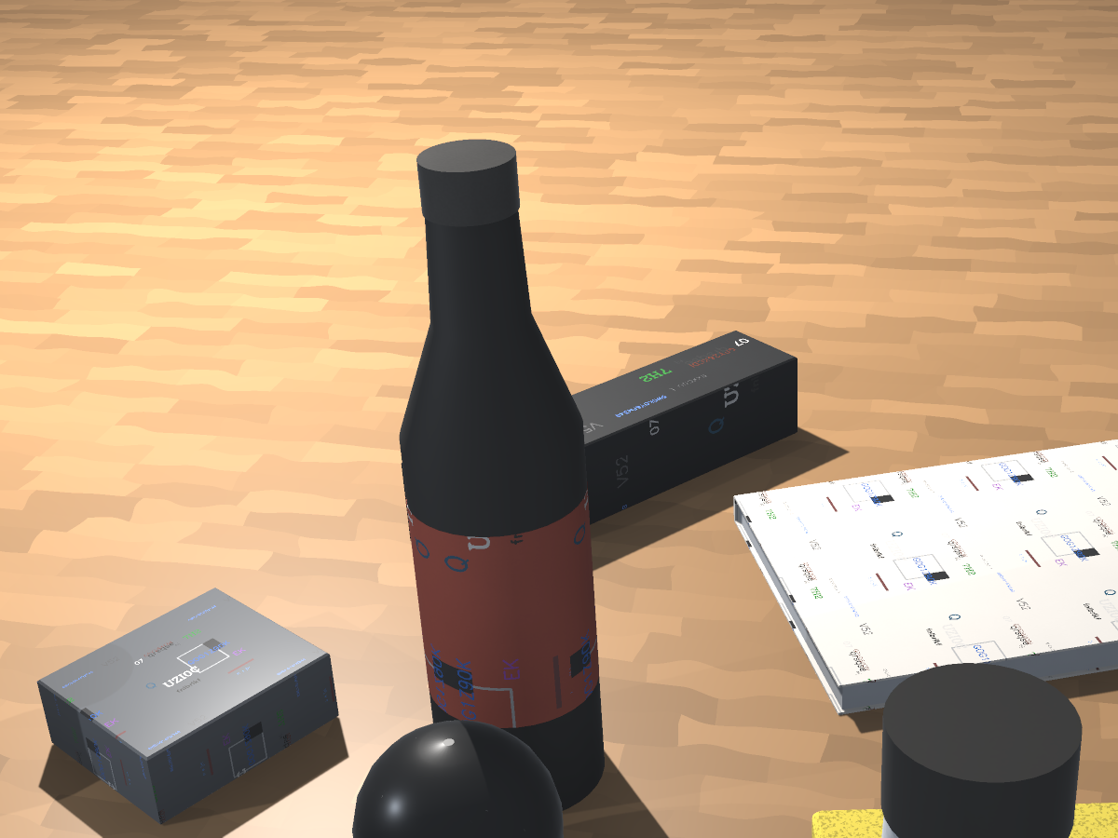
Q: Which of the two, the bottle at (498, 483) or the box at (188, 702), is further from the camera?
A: the box
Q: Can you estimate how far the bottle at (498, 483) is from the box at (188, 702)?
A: 164 mm
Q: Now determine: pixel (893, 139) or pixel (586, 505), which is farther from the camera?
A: pixel (893, 139)
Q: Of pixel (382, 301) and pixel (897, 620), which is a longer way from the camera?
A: pixel (382, 301)
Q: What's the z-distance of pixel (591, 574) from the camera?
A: 587 mm
